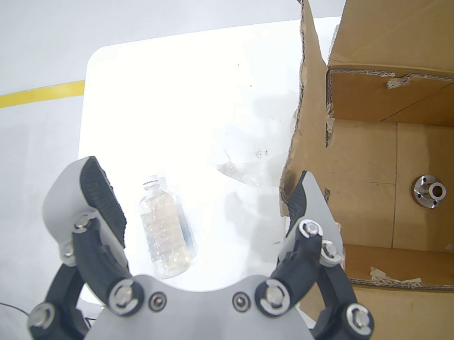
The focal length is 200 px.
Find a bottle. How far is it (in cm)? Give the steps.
Location: (169, 254)
Edge pixels: (147, 178), (175, 275)
Apparent size = √((175 - 147)² + (275 - 178)²) = 101 px
True size ≈ 18.7 cm
Distance = focal length × true size / apparent size = 200 × 18.7 / 101 = 37.0 cm
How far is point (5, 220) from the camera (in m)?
1.216
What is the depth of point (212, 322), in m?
0.056
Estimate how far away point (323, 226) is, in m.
0.091
